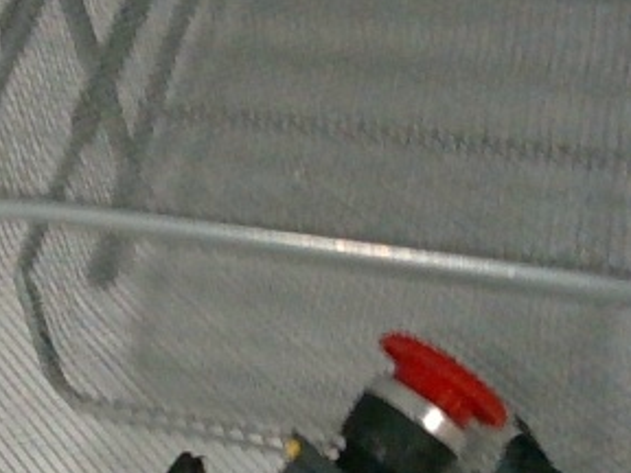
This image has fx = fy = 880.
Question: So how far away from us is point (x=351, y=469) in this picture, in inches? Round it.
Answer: 9

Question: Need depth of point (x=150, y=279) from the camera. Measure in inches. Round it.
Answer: 15

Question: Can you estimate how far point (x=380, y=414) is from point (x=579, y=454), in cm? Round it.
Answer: 12

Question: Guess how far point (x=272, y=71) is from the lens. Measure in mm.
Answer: 415

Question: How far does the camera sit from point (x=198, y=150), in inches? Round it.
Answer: 16

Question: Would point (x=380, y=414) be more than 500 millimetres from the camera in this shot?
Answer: no

